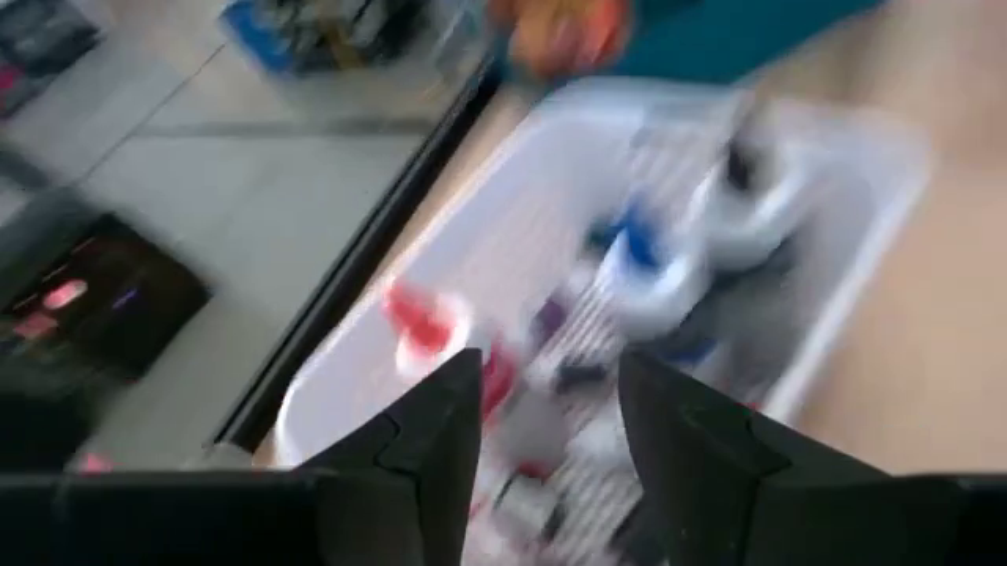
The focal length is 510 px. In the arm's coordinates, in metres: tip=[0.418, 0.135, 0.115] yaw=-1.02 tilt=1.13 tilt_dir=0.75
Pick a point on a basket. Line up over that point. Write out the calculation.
Basket: at (471, 268)
Where the gripper would land: (659, 533)
Offset right in the image ≈ -0.054 m
Offset up in the image ≈ 0.106 m
Image right, in the arm's axes = (cos(yaw), sin(yaw)) = (cos(-1.02), sin(-1.02)) = (0.523, -0.852)
Image up, in the arm's axes = (-sin(yaw), cos(yaw)) = (0.852, 0.523)
Move = offset right · image right + offset up · image up = -0.054 · (0.523, -0.852) + 0.106 · (0.852, 0.523) = (0.062, 0.101) m
New position = tip + move = (0.418, 0.135) + (0.062, 0.101) = (0.480, 0.236) m
Distance to move = √(0.062² + 0.101²) = 0.119 m
Lined up before the move (within 0.02 m)? 0.119 ≥ 0.02, so no
